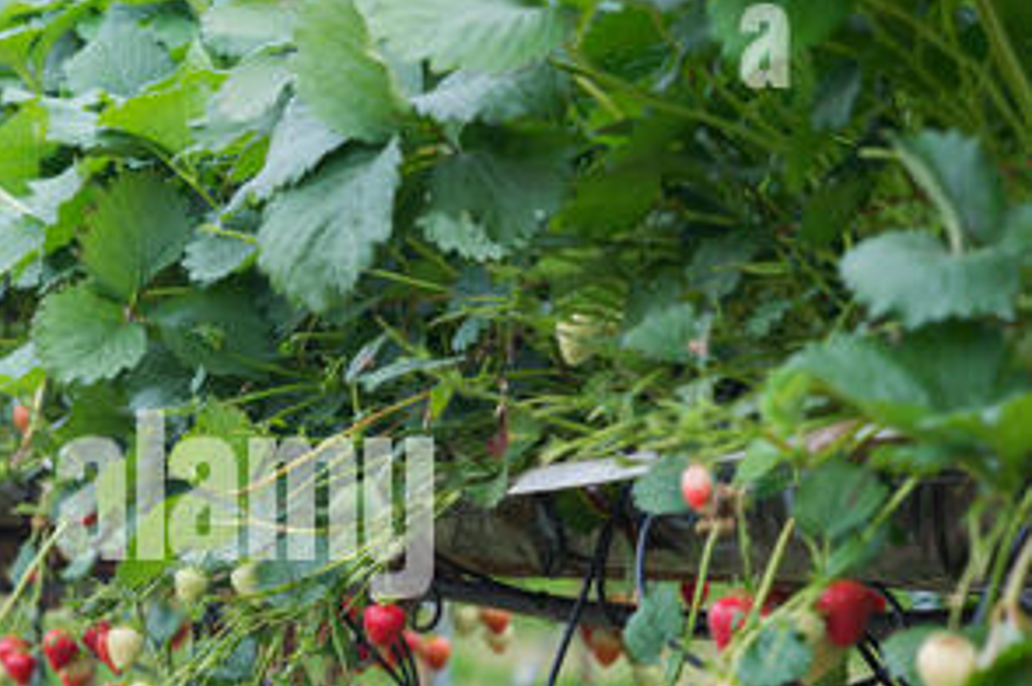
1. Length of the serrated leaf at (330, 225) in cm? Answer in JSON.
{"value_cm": 9.8}
